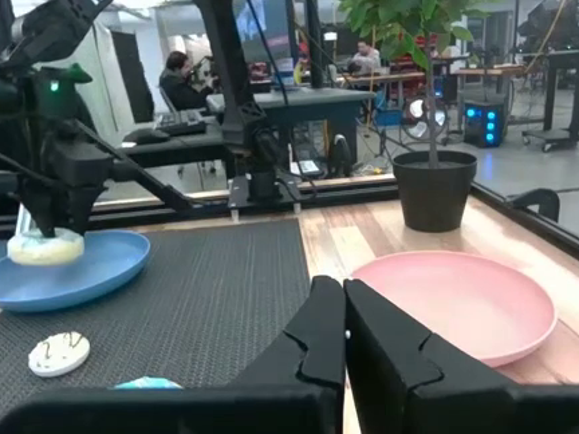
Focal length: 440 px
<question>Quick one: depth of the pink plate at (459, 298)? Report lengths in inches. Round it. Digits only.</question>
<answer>17</answer>
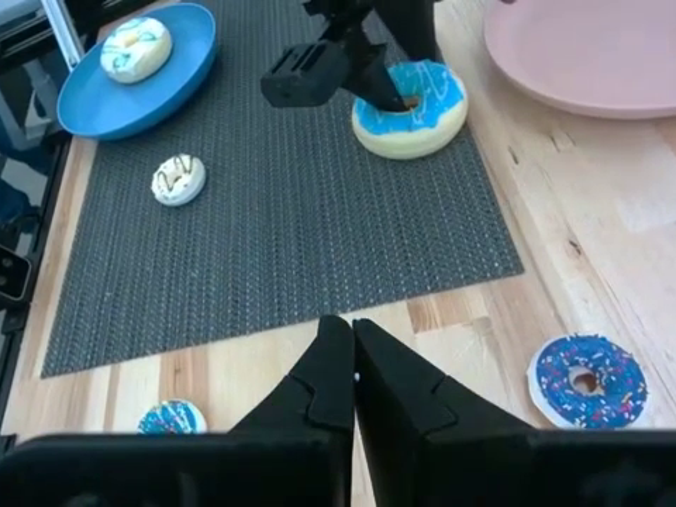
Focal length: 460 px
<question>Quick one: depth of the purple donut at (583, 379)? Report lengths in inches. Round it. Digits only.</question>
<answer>9</answer>
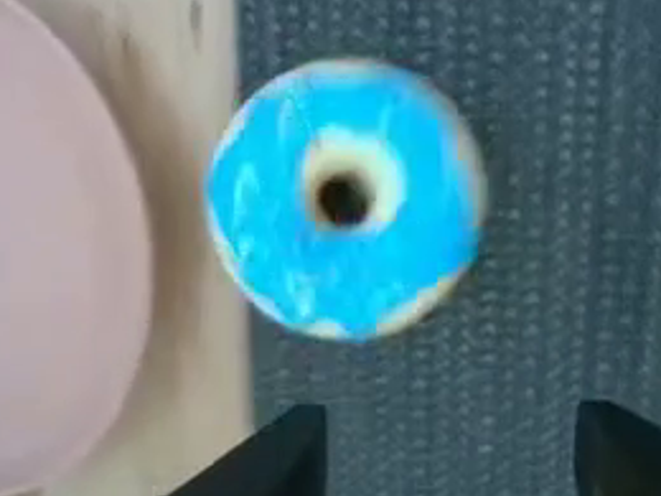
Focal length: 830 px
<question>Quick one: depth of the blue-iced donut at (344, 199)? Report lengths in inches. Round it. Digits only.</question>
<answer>9</answer>
